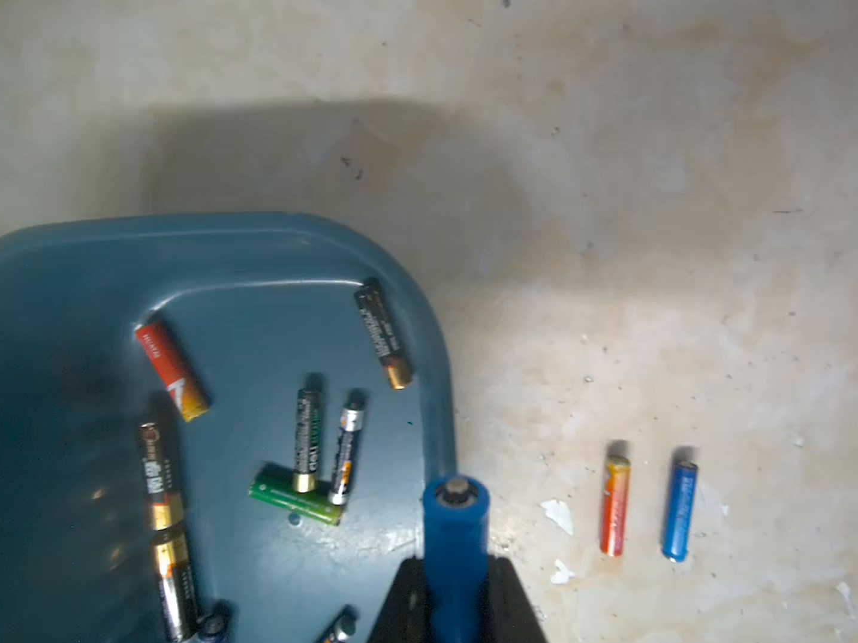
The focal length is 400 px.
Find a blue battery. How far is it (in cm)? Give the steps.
Position in the image: (454, 516)
Opposite edges: (428, 592), (482, 592)
Size in the image = 482 - 428 = 54 px
True size ≈ 1.1 cm
Distance = focal length * true size / size in the image = 400 * 1.1 / 54 = 8.1 cm
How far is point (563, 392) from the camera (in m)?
0.185
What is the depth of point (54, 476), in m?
0.151
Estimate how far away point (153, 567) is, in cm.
18.9
